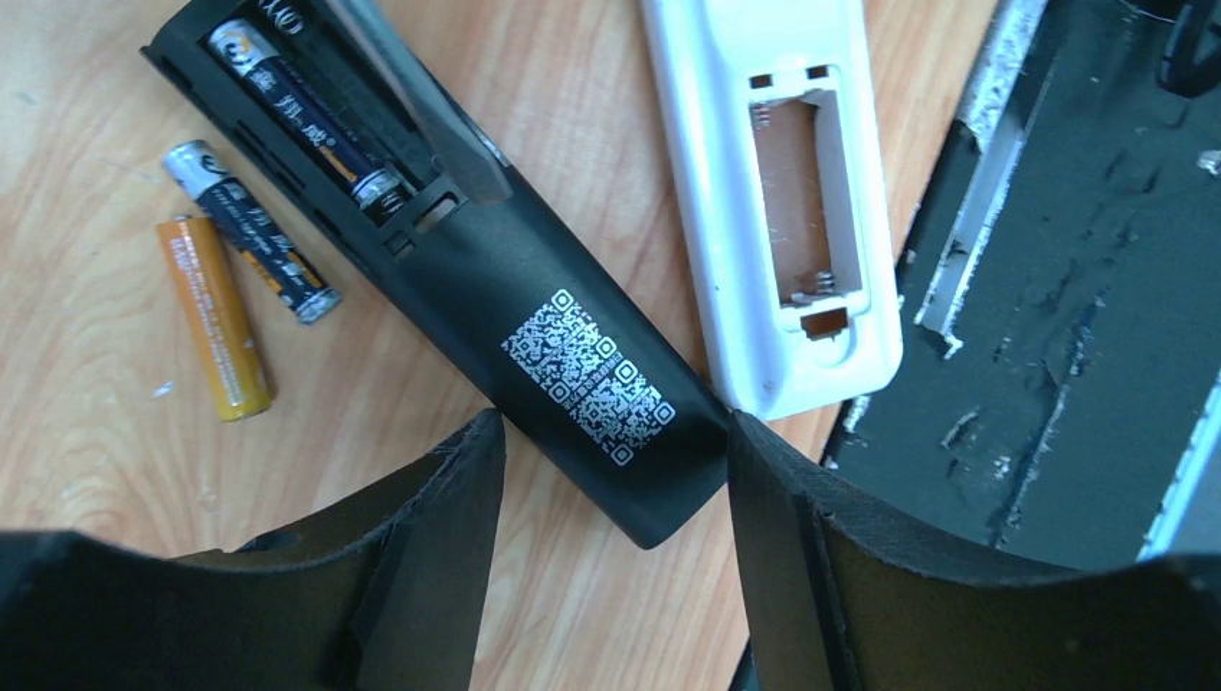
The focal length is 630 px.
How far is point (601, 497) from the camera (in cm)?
14.5
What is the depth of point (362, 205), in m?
0.122
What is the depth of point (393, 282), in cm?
12.7
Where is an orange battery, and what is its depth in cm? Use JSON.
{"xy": [192, 248], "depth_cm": 12.9}
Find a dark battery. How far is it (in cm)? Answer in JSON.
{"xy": [244, 222], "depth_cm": 12.8}
